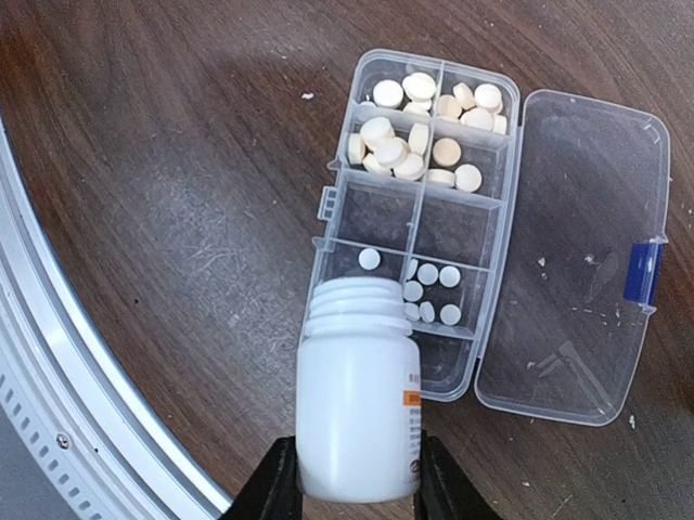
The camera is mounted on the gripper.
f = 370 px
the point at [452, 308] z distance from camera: 14.0 centimeters
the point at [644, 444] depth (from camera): 13.7 centimeters
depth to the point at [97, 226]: 15.4 centimeters
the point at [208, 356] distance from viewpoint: 15.1 centimeters
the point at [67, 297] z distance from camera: 15.6 centimeters
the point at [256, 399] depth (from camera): 14.9 centimeters
